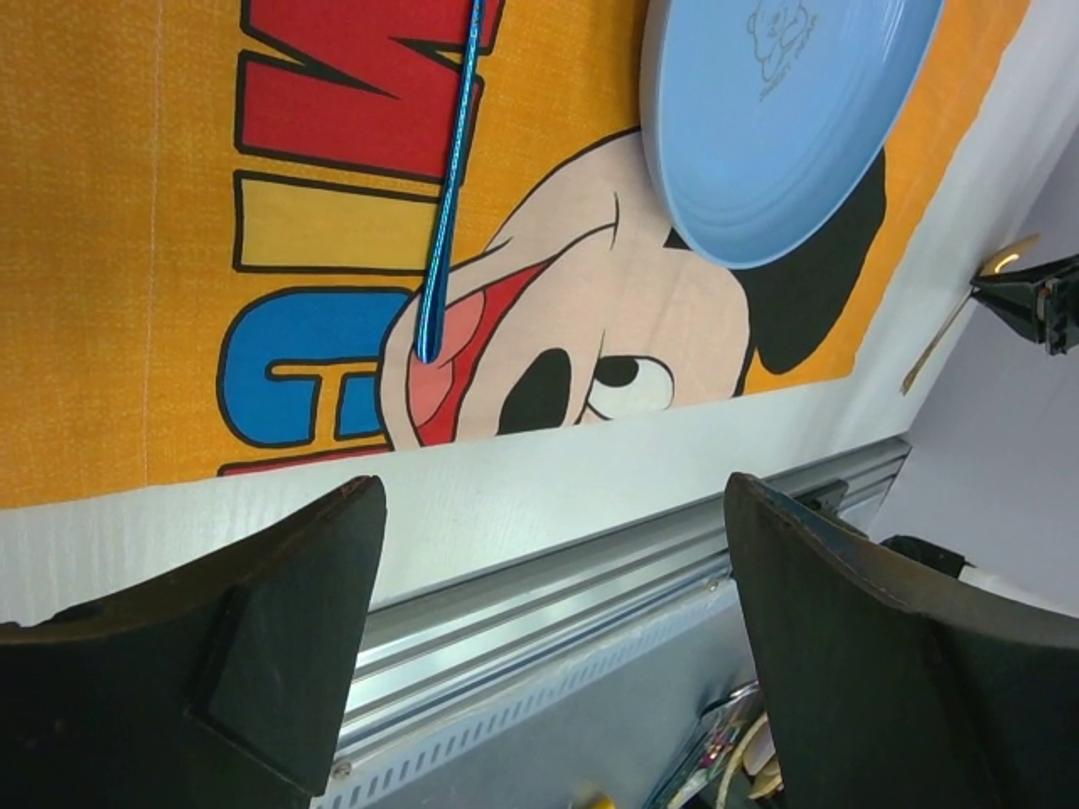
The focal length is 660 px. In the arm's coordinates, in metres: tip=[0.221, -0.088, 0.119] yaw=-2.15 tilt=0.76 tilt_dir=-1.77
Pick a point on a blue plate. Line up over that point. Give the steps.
Blue plate: at (773, 100)
Where the gripper would land: (340, 325)
Gap right in the picture ~ 0.222 m
Gap up in the picture ~ 0.041 m
Picture right, in the arm's axes = (cos(yaw), sin(yaw)) = (cos(-2.15), sin(-2.15)) = (-0.547, -0.837)
Picture up, in the arm's axes = (-sin(yaw), cos(yaw)) = (0.837, -0.547)
Move = gap right * picture right + gap up * picture up = 0.222 * (-0.547, -0.837) + 0.041 * (0.837, -0.547) = (-0.087, -0.208) m
New position = tip + move = (0.221, -0.088) + (-0.087, -0.208) = (0.134, -0.296) m
Distance to move = sqrt((-0.087)**2 + (-0.208)**2) = 0.225 m
Lined up before the move (within 0.02 m)? 0.225 >= 0.02, so no
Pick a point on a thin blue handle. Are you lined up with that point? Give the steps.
Thin blue handle: at (432, 302)
Where the gripper would land: (340, 325)
Gap right in the picture ~ 0.035 m
Gap up in the picture ~ -0.004 m
Picture right, in the arm's axes = (cos(yaw), sin(yaw)) = (cos(-2.15), sin(-2.15)) = (-0.547, -0.837)
Picture up, in the arm's axes = (-sin(yaw), cos(yaw)) = (0.837, -0.547)
Move = gap right * picture right + gap up * picture up = 0.035 * (-0.547, -0.837) + (-0.004) * (0.837, -0.547) = (-0.022, -0.027) m
New position = tip + move = (0.221, -0.088) + (-0.022, -0.027) = (0.199, -0.115) m
Distance to move = sqrt((-0.022)**2 + (-0.027)**2) = 0.035 m
Lined up (within 0.02 m)? 0.035 >= 0.02, so no
